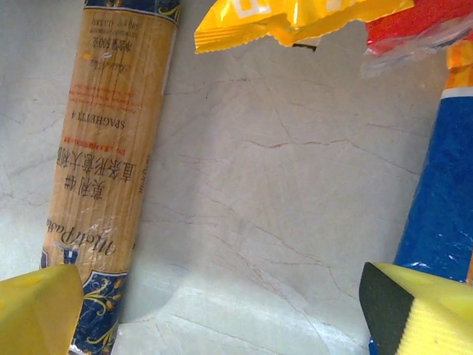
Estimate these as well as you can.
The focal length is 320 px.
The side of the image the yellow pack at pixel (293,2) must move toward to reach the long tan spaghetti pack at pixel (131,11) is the left.
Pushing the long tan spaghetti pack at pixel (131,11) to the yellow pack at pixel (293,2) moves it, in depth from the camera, closer
